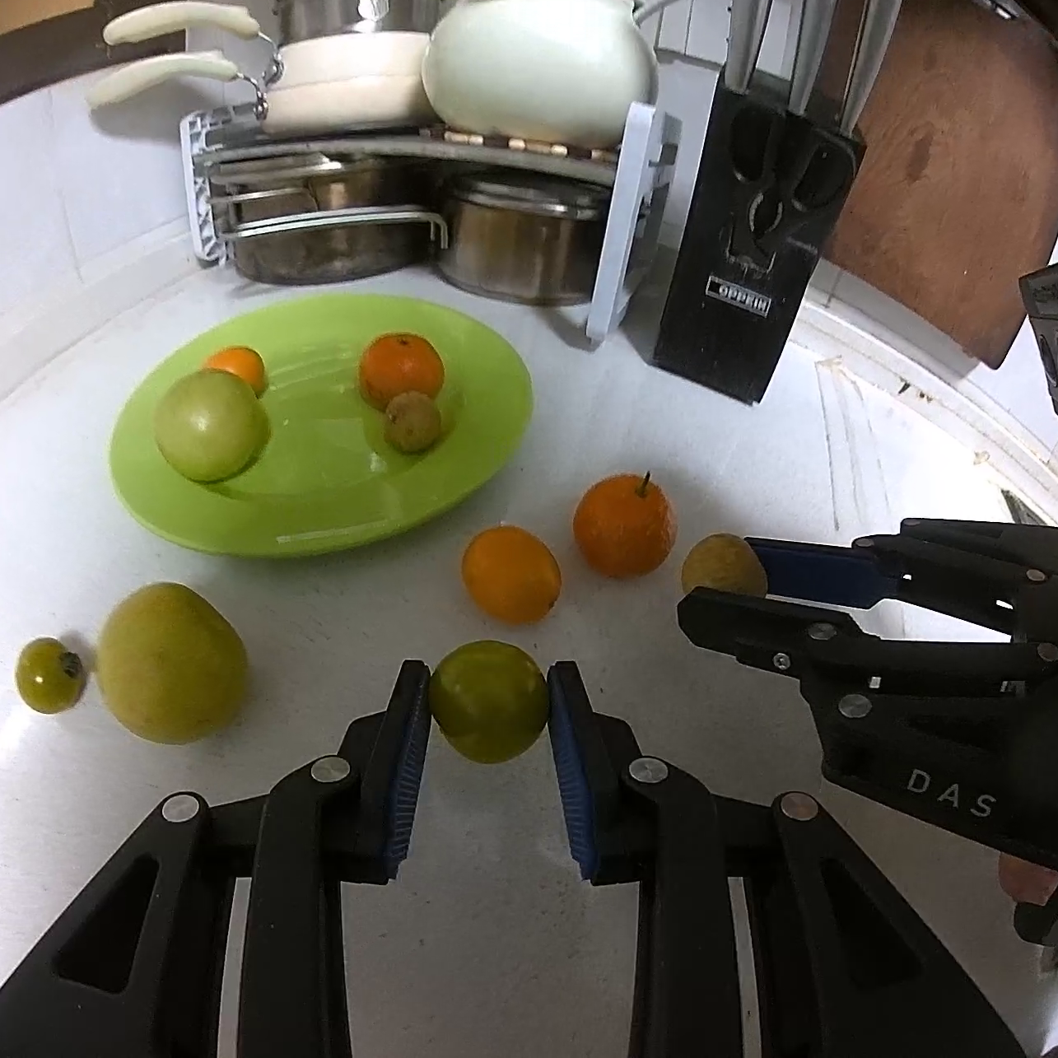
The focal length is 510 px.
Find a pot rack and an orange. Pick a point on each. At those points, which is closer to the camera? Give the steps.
Pot rack: pixel (628, 164), depth: about 20.8 cm
Orange: pixel (510, 569), depth: about 16.8 cm
Compare the depths: 16.8 < 20.8
Answer: orange
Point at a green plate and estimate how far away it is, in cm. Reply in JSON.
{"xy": [327, 483], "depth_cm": 21.3}
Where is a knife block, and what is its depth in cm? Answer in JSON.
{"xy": [775, 179], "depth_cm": 18.7}
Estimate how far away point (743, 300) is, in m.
0.260
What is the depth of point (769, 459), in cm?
26.8
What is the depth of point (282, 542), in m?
0.176
